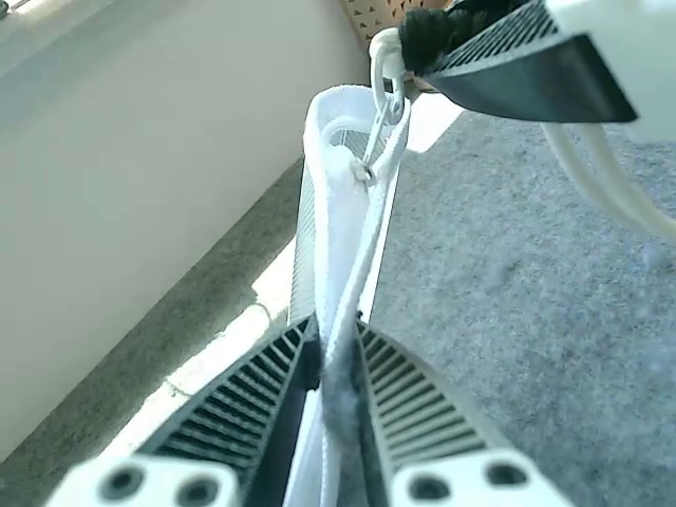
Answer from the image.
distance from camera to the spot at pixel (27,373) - 19 inches.
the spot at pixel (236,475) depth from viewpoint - 3 inches.
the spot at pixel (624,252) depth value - 12 inches.
